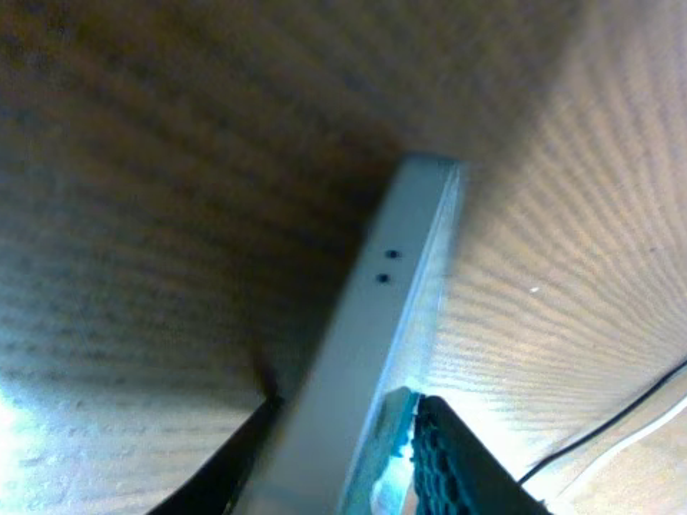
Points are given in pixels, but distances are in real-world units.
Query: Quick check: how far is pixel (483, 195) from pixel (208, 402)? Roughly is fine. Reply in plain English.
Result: Around 60mm, point to point.
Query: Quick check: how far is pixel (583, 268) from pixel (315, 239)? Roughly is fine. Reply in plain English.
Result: Around 90mm, point to point.
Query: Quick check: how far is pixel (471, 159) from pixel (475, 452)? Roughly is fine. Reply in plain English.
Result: Around 44mm, point to point.
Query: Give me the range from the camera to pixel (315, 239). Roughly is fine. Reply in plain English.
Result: 66mm, roughly.
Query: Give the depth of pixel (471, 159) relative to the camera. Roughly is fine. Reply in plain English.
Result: It's roughly 71mm from the lens.
